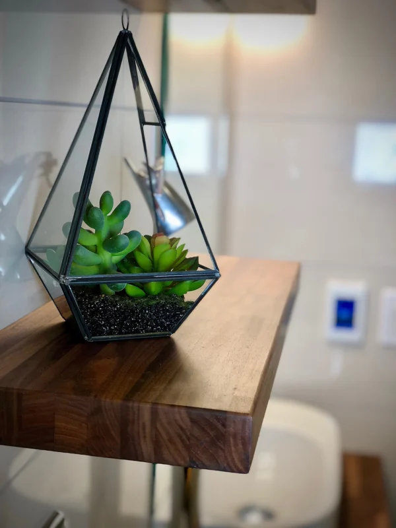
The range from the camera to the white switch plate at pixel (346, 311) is 146.3 cm.
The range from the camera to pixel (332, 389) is 150.2 cm.
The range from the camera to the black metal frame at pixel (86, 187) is 72.1 cm.
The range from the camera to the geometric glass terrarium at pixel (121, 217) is 74.8 cm.
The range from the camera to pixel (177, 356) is 70.7 cm.
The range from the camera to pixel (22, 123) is 80.8 cm.
